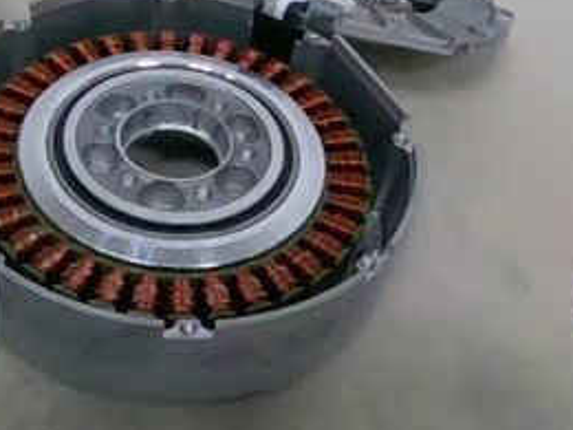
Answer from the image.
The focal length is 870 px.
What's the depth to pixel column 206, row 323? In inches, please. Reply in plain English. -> Somewhere near 5.5 inches.
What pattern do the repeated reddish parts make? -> An evenly spaced ring
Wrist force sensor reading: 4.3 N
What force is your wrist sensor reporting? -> My wrist force sensor reads 4.3 N.
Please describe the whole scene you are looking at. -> An open, round grey motor housing sits on a pale surface, partly cut off by the left edge of the view. Inside it, a ring of copper coils surrounds a silver metal centre with a round opening. Another grey metal part lies behind it at the top of the view.
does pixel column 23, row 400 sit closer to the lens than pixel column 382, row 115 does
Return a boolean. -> True
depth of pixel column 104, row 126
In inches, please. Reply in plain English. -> About 6.4 inches.
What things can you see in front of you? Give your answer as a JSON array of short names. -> ["open motor housing", "copper coils", "silver metal rotor or hub", "grey metal part", "pale work surface"]
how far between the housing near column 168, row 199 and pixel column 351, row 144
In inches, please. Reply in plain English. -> ~1.5 inches
